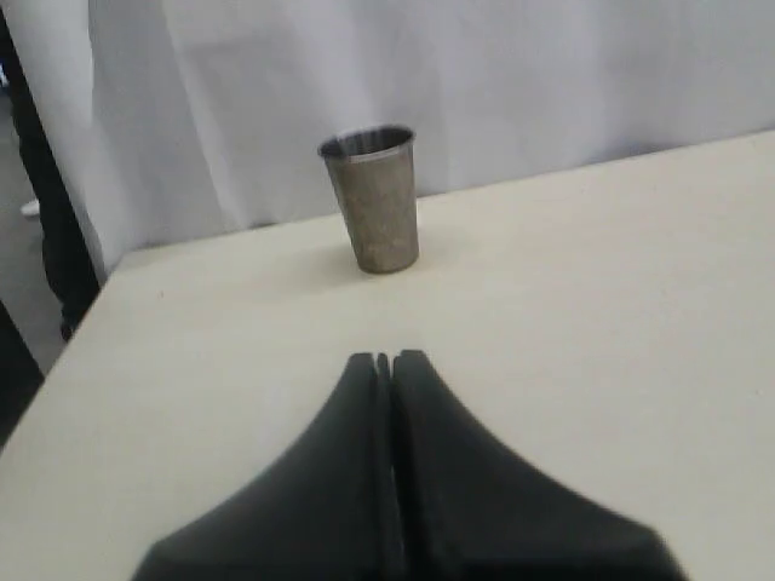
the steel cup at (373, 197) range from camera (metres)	0.50
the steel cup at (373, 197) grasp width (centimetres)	7
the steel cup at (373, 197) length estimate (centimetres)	13
